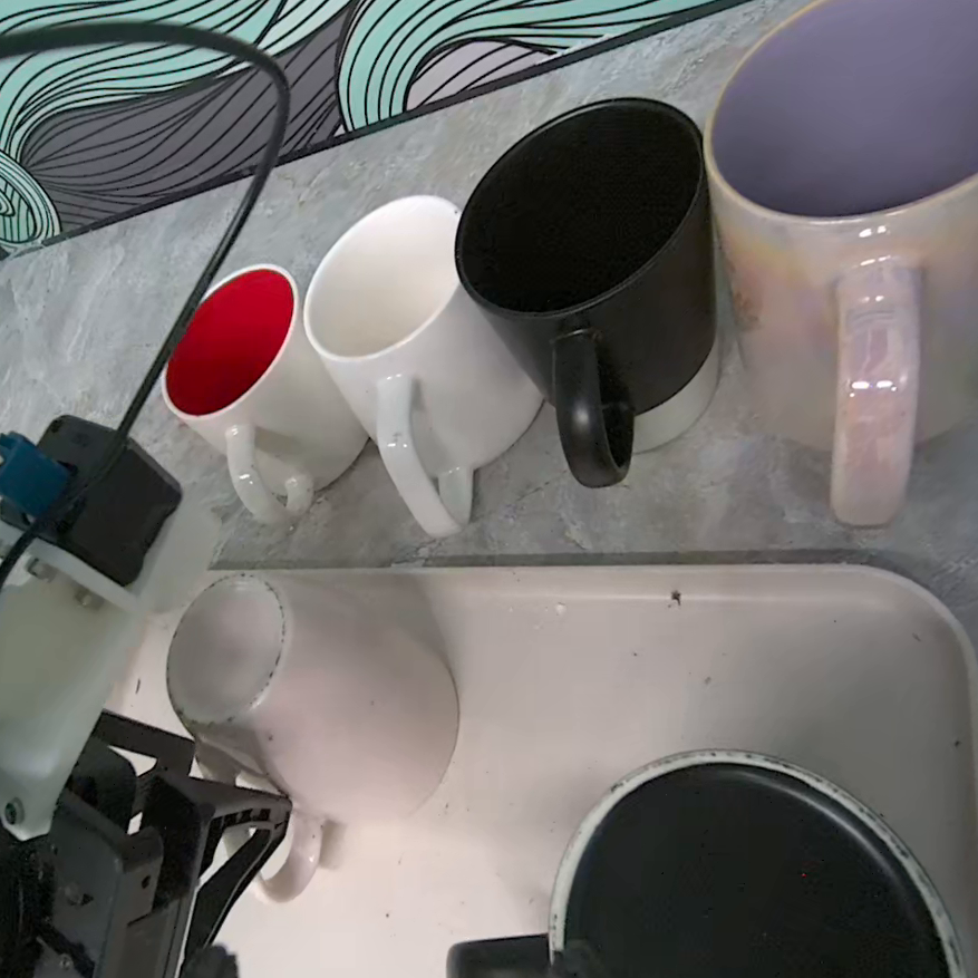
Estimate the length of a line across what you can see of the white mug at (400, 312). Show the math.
Physical size ≈ 11.7 cm
Edge pixels: (359, 221), (472, 472)
Size in pixels = √((472 − 359)² + (472 − 221)²) = 275 px
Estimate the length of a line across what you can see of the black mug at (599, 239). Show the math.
Physical size ≈ 12.0 cm
Edge pixels: (535, 129), (700, 413)
Size in pixels = √((700 − 535)² + (413 − 129)²) = 328 px
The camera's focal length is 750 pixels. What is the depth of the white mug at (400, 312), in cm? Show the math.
Depth = focal length × physical size / size in pixels = 750 × 11.7 / 275 = 31.9 cm
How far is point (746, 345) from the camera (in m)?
0.263
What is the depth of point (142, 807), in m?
0.205
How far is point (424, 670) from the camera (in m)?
0.293
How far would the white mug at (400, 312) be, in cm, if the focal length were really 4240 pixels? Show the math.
Depth = focal length × physical size / size in pixels = 4240 × 11.7 / 275 = 180.4 cm
